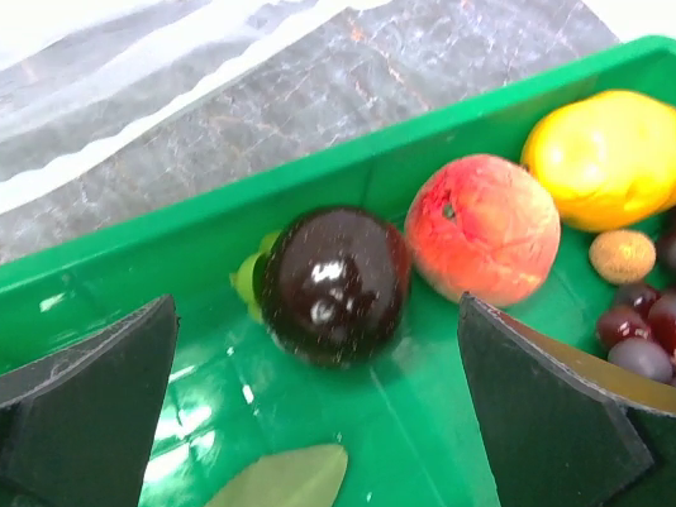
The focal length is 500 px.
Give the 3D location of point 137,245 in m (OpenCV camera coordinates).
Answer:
(-0.072, -0.003, 0.175)

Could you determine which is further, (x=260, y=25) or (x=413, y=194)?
(x=260, y=25)

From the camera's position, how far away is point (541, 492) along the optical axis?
98 millimetres

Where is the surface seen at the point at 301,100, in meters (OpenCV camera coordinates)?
(-0.022, -0.091, 0.293)

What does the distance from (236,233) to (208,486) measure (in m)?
0.10

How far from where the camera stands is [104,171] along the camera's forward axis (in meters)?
0.26

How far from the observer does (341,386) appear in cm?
21.7

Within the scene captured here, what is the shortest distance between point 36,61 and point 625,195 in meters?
0.33

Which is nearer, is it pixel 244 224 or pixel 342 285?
pixel 342 285

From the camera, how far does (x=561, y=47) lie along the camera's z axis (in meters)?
0.34

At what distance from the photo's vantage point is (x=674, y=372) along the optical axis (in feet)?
0.63

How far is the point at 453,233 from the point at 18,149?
0.23 metres

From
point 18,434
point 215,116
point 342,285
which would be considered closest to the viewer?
point 18,434

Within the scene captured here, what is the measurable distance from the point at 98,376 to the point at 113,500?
0.095 ft

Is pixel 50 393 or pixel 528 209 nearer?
pixel 50 393

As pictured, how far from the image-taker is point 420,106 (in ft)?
0.98

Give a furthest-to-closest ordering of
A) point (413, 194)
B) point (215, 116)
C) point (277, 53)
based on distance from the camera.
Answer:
point (277, 53) → point (215, 116) → point (413, 194)

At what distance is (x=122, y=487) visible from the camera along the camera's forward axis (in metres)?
0.11

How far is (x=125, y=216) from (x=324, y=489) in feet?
0.53

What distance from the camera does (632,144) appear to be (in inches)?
8.67

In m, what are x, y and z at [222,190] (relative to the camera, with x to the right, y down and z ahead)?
(-0.044, -0.024, 0.187)

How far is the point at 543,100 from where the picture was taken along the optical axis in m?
0.23

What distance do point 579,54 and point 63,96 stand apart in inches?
12.96
